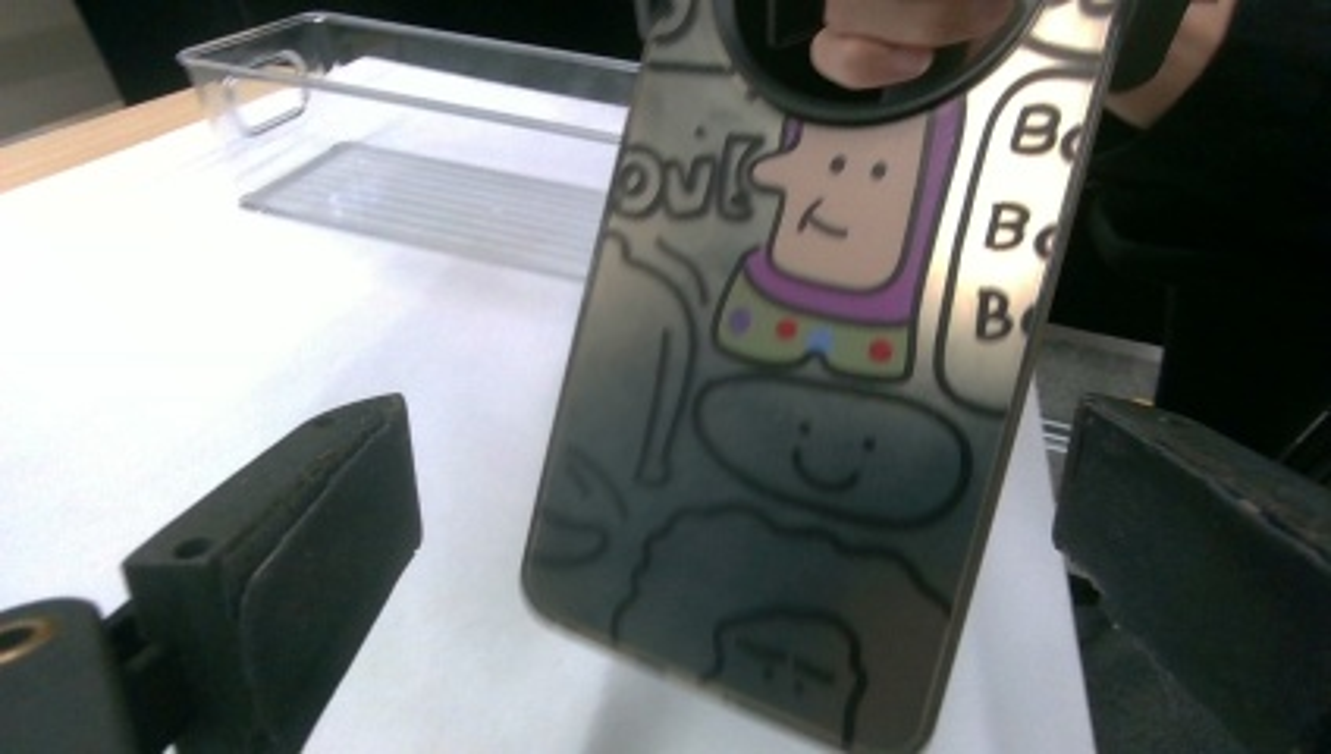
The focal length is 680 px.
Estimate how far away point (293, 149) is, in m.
0.332
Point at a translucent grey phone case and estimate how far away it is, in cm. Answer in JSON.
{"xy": [795, 378], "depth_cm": 10.1}
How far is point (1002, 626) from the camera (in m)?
0.207
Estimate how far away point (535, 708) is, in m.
0.173
